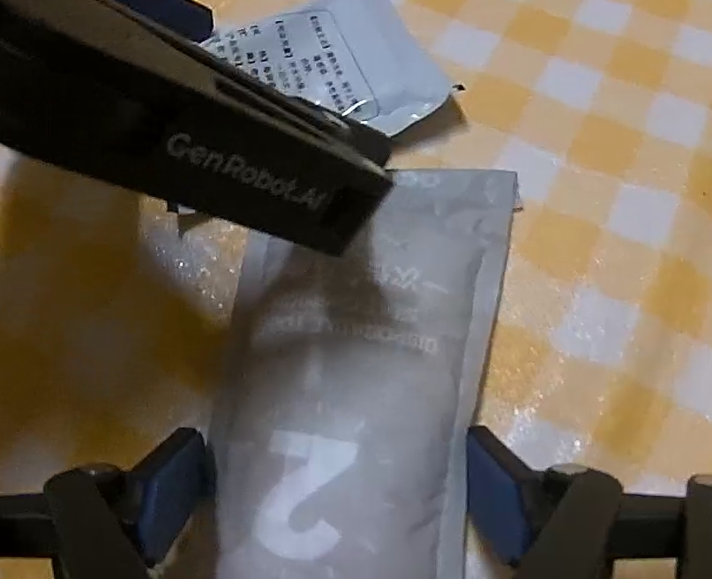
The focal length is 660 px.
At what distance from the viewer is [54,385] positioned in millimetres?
178

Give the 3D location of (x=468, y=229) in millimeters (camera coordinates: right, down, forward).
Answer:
(31, -16, 176)

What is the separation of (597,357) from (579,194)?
51mm

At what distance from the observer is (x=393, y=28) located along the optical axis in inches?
8.23

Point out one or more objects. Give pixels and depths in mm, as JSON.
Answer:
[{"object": "big white numeral", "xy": [334, 461], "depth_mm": 145}]

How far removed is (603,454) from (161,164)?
0.419 feet

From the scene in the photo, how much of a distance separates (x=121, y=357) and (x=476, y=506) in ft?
0.350

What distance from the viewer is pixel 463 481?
0.149 m

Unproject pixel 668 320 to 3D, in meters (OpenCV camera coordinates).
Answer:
(0.087, 0.009, 0.169)

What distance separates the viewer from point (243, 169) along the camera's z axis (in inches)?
4.04

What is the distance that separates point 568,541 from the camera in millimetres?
79

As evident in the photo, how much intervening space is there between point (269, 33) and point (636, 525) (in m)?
0.180

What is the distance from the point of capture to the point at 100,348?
0.595ft

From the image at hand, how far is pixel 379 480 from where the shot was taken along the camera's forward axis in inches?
5.65

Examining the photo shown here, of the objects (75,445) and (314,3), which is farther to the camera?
(314,3)

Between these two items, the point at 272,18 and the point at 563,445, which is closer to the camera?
the point at 563,445

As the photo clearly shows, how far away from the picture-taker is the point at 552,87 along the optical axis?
0.674 feet

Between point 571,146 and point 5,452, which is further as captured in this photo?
point 571,146
